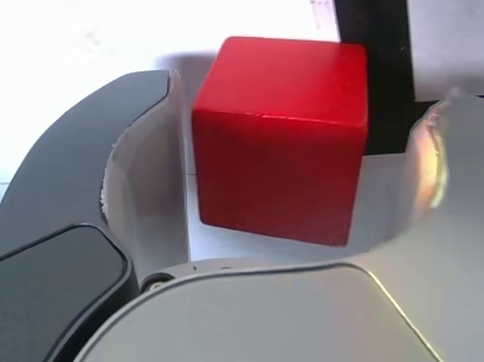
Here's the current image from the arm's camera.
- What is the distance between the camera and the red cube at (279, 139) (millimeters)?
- About 110 millimeters from the camera.
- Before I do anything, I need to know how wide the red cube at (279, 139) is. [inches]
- About 1.6 inches.
